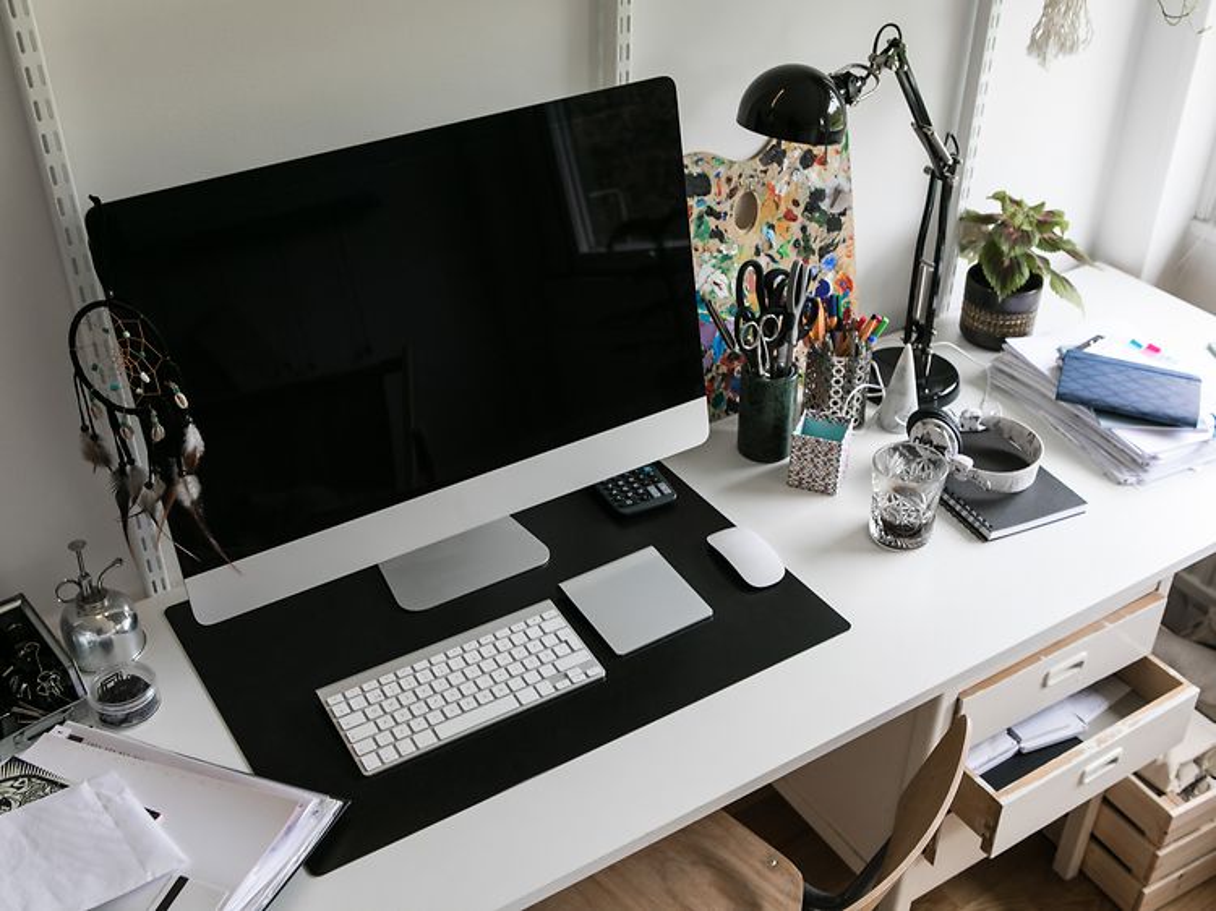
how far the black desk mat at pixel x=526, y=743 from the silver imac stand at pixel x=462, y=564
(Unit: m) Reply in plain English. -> The direct distance between the black desk mat at pixel x=526, y=743 and the silver imac stand at pixel x=462, y=564 works out to 0.275 meters.
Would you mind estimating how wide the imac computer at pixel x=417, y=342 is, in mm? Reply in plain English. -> The span of the imac computer at pixel x=417, y=342 from edge to edge is 618 millimeters.
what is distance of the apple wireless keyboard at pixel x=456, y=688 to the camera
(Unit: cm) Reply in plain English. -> The distance from the camera to the apple wireless keyboard at pixel x=456, y=688 is 199.4 centimeters.
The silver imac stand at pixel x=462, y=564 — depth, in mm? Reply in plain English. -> From the lens, the silver imac stand at pixel x=462, y=564 is about 2149 millimeters away.
